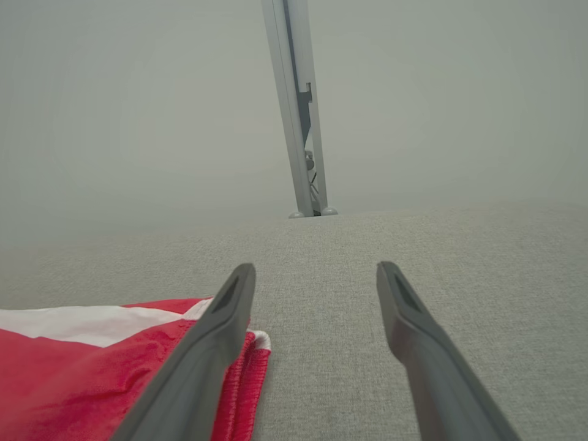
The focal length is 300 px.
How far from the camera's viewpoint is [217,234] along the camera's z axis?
38.5cm

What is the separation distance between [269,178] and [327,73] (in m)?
0.24

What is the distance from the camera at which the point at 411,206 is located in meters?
0.68

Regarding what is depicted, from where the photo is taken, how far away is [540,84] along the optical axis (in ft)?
1.77

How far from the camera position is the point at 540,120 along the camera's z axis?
56.7 centimetres

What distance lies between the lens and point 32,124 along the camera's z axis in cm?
65.1

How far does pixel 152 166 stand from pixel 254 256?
472mm

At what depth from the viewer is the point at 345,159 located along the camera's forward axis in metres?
0.65

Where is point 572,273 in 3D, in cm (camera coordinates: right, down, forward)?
(22.8, 4.3, 22.8)

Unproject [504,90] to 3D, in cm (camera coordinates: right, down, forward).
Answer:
(39.0, -24.2, 55.1)

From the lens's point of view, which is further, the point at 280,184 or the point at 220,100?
the point at 280,184

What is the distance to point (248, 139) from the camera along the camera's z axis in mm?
640

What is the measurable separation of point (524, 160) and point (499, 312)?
55.5cm

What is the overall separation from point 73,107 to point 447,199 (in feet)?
2.62

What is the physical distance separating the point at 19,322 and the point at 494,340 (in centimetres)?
36.0

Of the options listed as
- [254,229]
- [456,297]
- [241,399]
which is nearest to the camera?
[241,399]

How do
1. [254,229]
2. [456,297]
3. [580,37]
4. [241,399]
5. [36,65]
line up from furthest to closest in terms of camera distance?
[36,65]
[580,37]
[254,229]
[456,297]
[241,399]

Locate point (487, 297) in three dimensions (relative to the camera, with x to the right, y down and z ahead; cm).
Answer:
(14.6, 5.8, 21.6)

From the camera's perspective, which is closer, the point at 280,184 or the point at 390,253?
the point at 390,253

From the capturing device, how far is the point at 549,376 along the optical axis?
0.15 metres

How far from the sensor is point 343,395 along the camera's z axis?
16.3 centimetres

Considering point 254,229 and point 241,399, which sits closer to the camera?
point 241,399

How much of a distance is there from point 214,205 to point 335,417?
610 millimetres
